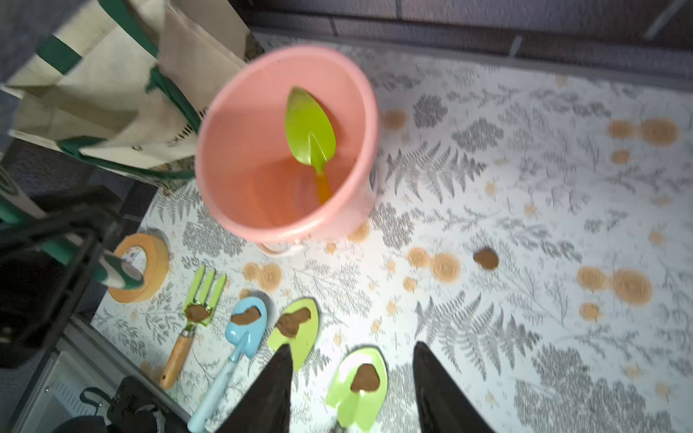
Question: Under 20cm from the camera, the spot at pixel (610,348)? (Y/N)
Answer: N

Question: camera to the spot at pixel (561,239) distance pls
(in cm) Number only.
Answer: 32.8

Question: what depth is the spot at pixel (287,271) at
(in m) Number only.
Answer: 0.418

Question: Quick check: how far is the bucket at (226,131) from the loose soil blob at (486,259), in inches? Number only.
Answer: 15.3

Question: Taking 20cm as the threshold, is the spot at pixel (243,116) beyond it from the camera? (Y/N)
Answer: Y

